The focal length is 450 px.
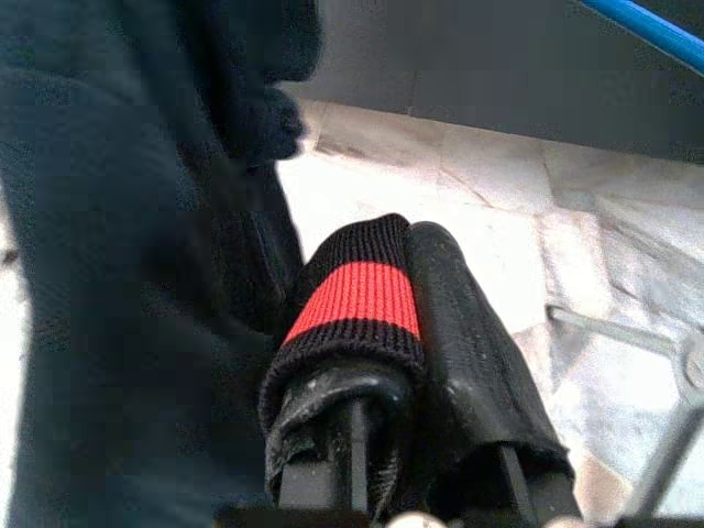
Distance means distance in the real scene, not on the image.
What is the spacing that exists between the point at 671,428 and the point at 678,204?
27.86 inches

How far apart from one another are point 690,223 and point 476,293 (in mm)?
1176

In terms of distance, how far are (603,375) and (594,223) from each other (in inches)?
13.71

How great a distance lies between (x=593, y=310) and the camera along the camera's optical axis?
856mm

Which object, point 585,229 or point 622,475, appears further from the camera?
point 585,229

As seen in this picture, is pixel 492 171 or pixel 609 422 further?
pixel 492 171

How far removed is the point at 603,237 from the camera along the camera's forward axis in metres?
0.95

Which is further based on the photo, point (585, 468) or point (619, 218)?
point (619, 218)

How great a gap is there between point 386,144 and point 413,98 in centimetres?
26.8

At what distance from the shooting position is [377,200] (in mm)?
983

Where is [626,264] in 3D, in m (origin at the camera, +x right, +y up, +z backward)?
(0.575, -0.014, -0.918)

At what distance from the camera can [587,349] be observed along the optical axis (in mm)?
816

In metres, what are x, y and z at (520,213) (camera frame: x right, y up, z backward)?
(0.376, 0.097, -0.977)

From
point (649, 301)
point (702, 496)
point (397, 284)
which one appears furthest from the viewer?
point (649, 301)

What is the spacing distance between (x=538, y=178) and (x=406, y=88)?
42.5 centimetres

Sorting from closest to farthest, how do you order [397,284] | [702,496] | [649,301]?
[397,284], [702,496], [649,301]

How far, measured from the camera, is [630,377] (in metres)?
0.79

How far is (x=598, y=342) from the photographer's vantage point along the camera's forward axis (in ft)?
2.71

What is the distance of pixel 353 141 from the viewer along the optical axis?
3.589 ft

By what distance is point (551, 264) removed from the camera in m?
0.91

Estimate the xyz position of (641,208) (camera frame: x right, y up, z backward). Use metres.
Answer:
(0.659, 0.112, -0.998)

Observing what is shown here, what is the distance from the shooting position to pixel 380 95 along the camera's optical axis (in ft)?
2.74

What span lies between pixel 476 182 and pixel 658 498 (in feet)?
2.25
